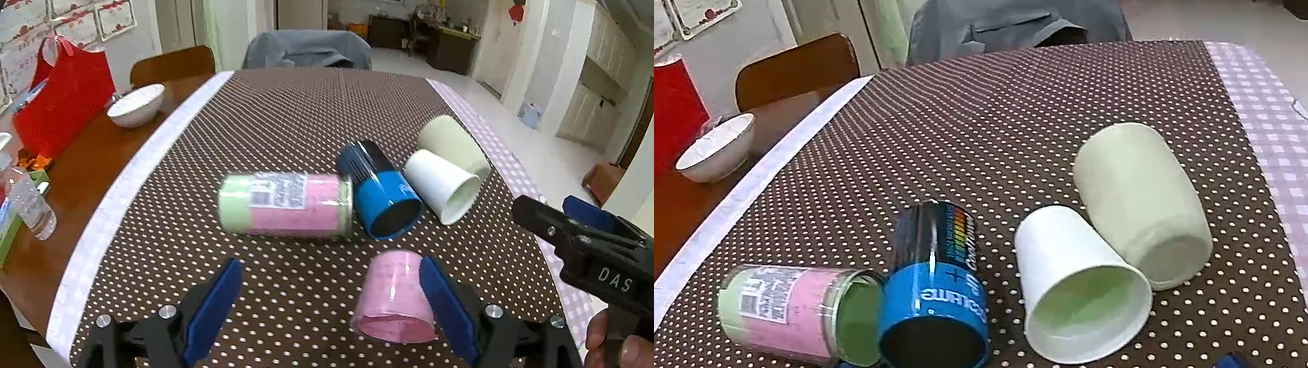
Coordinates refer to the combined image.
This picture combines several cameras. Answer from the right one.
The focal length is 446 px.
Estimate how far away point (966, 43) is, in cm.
92.0
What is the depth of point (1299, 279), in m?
0.272
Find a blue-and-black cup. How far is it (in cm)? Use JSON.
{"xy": [937, 294], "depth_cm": 24.2}
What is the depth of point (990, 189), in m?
0.420
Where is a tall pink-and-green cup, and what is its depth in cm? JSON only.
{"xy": [796, 312], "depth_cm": 24.8}
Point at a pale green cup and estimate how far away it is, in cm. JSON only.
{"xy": [1141, 204], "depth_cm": 26.5}
